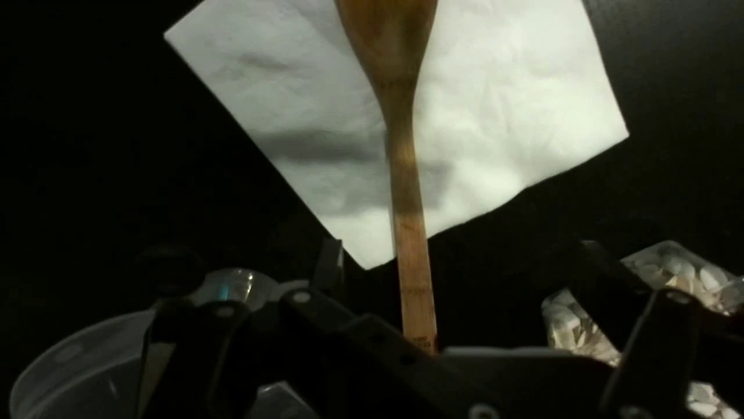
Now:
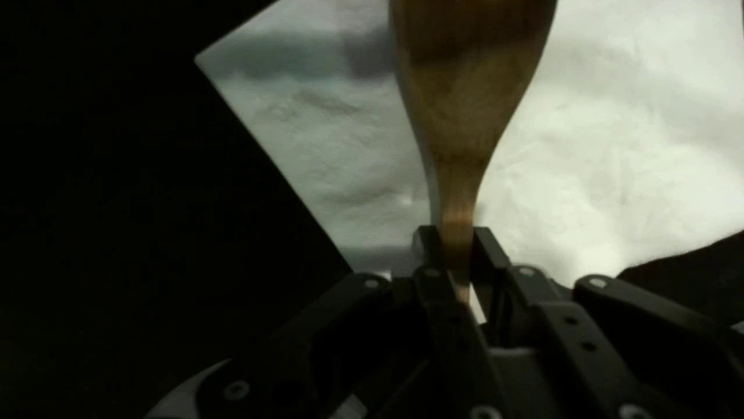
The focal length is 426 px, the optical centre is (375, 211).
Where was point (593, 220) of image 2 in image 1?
[488, 146]
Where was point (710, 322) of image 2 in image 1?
on the gripper
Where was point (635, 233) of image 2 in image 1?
[524, 155]
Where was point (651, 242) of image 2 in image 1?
[539, 163]
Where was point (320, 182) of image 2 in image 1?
[267, 124]
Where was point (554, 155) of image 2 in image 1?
[446, 93]
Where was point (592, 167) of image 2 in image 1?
[478, 101]
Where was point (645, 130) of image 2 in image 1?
[514, 68]
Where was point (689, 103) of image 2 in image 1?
[544, 44]
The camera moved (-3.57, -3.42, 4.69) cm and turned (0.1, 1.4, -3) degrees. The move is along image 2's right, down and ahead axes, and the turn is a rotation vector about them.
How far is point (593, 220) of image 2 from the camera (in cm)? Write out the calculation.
In image 1: (488, 146)
Lens distortion: small
With the camera's turn undone = (488, 146) rotated by (-0.1, -1.4, 3) degrees = (480, 153)
Shift in x = 480 - 593 = -113 px
Pixels from centre = 480 - 375 = 105 px
Depth = (focal length * move right - pixels from centre * move ahead) / shift = (426 * (-3.57) - 105 * 4.69) / (-113) = (-1520.82 - 492.45) / (-113) = -2013.27 / (-113) = 17.8 cm
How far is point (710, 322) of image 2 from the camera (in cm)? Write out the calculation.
In image 1: it moves with the camera, so can't triangulate
Estimated depth: about 10.3 cm
